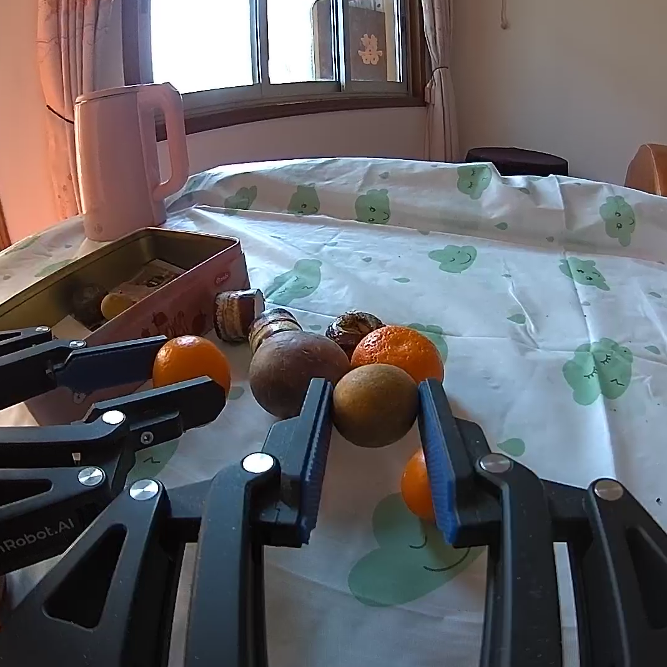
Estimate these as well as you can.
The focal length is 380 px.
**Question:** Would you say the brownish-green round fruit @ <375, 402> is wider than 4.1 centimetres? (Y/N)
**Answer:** N

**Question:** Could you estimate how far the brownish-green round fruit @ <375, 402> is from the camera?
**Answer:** About 105 millimetres from the camera.

